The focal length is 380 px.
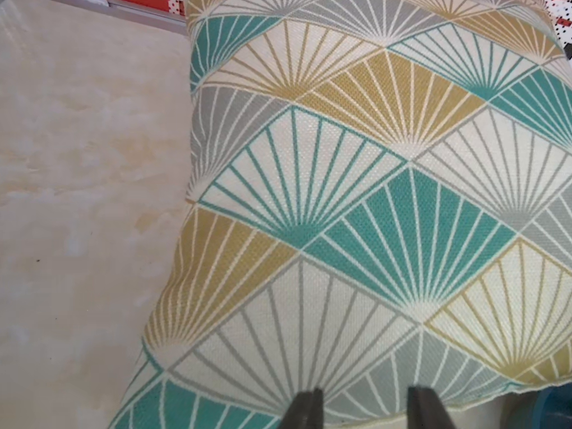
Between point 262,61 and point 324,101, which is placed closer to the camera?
point 324,101

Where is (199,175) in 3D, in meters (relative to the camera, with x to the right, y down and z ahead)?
(-0.048, -0.022, 0.237)

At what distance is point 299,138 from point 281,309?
0.085 meters

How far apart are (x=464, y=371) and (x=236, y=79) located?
21.1 cm

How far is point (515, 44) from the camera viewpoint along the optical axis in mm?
257

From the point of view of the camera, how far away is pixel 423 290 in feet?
0.624

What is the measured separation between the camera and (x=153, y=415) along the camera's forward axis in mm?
191

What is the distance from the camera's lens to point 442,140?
0.208 m

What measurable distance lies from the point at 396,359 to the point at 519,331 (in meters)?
0.074

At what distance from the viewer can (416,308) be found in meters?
0.190

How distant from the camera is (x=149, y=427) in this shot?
191 millimetres

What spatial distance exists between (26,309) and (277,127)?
242 mm

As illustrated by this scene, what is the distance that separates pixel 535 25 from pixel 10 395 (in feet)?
1.574

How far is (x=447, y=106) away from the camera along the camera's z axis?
0.710 feet

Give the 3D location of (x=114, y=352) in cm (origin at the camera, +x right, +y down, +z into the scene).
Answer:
(-12.2, 9.4, 31.5)

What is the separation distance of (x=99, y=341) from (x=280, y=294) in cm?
19.2

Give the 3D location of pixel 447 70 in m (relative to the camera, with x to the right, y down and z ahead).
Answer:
(0.106, -0.089, 0.228)

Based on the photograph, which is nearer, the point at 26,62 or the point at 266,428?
the point at 266,428

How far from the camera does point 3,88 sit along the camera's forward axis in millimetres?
429

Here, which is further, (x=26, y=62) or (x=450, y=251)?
(x=26, y=62)

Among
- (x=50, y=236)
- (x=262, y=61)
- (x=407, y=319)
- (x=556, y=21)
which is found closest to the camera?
(x=407, y=319)

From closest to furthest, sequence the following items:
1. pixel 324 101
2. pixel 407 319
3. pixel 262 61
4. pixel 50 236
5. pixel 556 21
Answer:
pixel 407 319, pixel 324 101, pixel 262 61, pixel 50 236, pixel 556 21

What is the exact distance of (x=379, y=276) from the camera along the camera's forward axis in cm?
19.0
